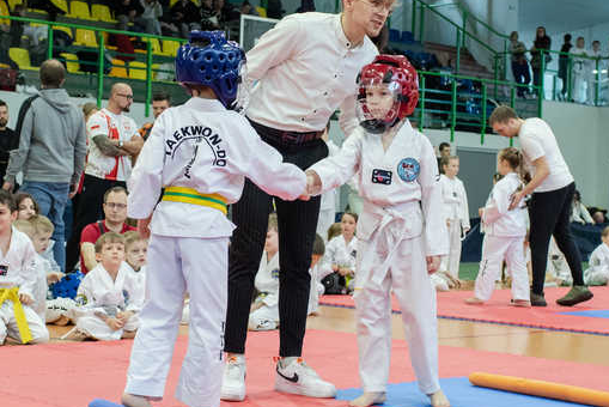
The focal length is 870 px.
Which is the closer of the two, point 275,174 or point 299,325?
point 275,174

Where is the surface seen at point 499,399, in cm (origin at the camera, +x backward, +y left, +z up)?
(-380, -85, -85)

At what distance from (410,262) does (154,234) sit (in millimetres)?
1106

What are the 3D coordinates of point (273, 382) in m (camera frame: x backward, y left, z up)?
(-4.16, 0.15, -0.85)

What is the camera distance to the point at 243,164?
3211mm

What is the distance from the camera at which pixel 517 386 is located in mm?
3884

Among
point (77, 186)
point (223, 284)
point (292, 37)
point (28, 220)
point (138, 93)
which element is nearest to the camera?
point (223, 284)

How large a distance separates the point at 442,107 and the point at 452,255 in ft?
22.5

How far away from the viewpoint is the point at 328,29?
153 inches

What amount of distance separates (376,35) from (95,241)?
12.1 feet

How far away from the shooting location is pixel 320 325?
22.0 ft

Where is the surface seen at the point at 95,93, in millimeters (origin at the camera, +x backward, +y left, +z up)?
(-12063, 2902, 1517)

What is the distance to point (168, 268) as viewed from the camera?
3.18 m

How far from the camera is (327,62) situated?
385 cm

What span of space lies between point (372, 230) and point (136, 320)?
8.31ft

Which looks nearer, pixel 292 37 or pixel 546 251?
pixel 292 37

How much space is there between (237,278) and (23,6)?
12153 millimetres

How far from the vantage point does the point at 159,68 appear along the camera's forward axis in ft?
42.1

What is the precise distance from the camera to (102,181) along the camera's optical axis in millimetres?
7851

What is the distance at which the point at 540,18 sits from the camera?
1024 inches

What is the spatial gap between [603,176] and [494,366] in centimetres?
1701

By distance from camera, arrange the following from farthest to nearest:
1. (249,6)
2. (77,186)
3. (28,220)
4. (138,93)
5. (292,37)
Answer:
(249,6)
(138,93)
(77,186)
(28,220)
(292,37)
